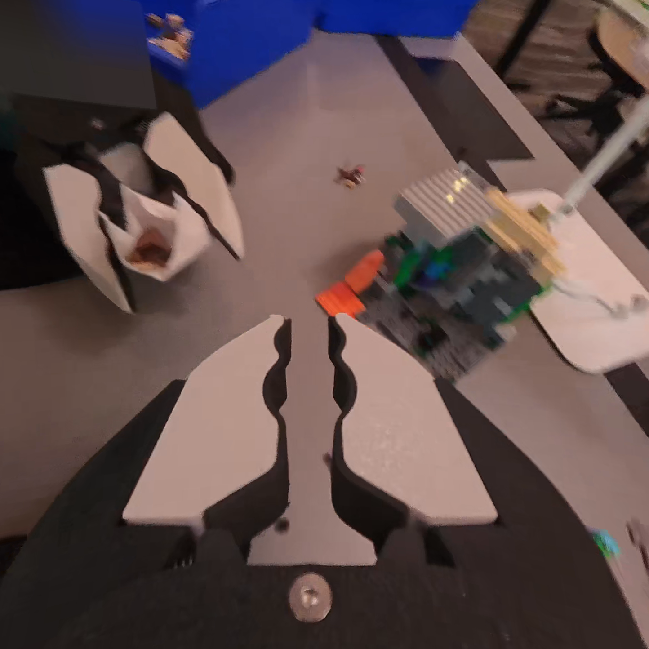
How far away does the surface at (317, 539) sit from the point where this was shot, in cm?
About 21.9 cm
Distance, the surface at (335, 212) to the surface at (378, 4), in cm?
About 42.1 cm
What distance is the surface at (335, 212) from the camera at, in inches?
About 14.9 in
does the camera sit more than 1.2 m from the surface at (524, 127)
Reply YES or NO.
NO
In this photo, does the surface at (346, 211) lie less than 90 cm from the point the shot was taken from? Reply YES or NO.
YES
